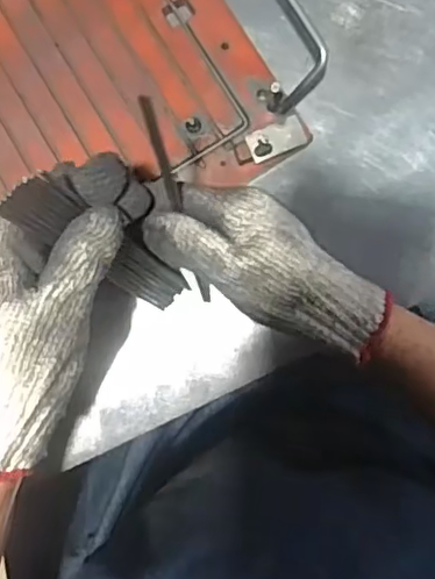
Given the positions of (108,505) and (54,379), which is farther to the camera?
(108,505)

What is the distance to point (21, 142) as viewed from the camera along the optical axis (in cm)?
45.6

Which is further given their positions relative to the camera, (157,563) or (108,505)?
(108,505)

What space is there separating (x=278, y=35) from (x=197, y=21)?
59mm

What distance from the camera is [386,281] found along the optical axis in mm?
458

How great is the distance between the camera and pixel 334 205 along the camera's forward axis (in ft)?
1.52

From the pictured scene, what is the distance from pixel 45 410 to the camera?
0.32 m

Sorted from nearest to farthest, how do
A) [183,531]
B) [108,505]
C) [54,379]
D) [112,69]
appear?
[54,379], [183,531], [112,69], [108,505]

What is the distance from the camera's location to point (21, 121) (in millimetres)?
456

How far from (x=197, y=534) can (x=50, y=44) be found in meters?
0.33

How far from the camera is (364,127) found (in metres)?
0.46

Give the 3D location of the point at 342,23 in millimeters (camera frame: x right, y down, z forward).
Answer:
(85, -184, 469)

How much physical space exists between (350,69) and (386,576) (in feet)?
1.07

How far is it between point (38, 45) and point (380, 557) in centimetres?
38.2

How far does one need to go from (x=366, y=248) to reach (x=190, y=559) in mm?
239

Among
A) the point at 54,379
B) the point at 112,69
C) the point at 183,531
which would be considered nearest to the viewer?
the point at 54,379

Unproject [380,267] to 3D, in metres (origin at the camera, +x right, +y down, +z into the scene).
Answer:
(0.108, -0.015, 0.458)

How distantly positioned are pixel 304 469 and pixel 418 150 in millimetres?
226

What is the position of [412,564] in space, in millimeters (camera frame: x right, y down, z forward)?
(78, 111, 278)

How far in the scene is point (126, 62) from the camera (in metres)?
0.46

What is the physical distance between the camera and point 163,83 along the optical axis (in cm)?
45.3

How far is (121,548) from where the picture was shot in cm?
34.2
